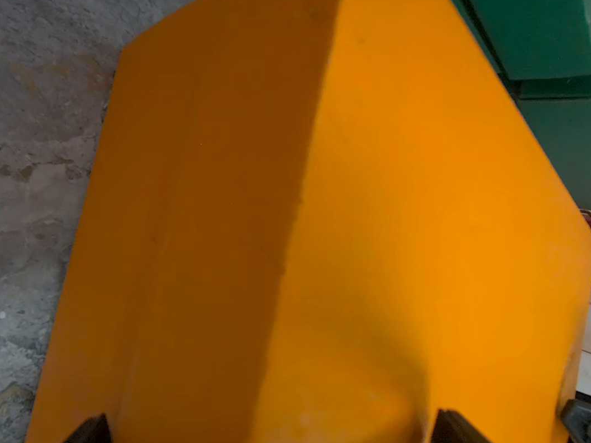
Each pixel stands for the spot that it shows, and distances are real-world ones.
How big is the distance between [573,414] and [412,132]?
0.24 m

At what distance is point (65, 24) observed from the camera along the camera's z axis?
0.13 meters

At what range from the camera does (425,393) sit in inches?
4.26

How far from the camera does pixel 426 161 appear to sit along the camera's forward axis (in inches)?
3.74

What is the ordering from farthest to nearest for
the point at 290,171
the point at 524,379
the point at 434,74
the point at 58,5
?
the point at 524,379
the point at 58,5
the point at 434,74
the point at 290,171

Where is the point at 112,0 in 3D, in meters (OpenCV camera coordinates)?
(-0.070, -0.079, 0.138)

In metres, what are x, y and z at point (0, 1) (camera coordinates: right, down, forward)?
(-0.097, -0.067, 0.116)

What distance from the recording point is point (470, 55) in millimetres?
109

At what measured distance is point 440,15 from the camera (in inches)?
3.62

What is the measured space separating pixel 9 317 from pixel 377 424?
0.13 meters

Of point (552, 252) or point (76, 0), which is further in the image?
point (552, 252)

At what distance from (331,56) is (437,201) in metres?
0.05

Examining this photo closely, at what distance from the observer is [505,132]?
0.13m

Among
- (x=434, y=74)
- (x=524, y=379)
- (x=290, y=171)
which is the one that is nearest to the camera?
(x=290, y=171)

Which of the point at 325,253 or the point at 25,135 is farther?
the point at 25,135

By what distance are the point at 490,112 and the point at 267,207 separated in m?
0.09

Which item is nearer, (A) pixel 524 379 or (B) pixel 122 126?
(B) pixel 122 126

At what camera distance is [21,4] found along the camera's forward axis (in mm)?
119

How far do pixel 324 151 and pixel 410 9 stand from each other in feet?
0.13

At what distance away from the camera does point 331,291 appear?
7.8 centimetres

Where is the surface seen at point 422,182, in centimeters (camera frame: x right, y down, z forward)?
(3.1, -0.9, 9.5)

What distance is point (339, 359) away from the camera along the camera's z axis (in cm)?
8.1

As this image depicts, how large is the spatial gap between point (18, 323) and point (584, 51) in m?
0.26
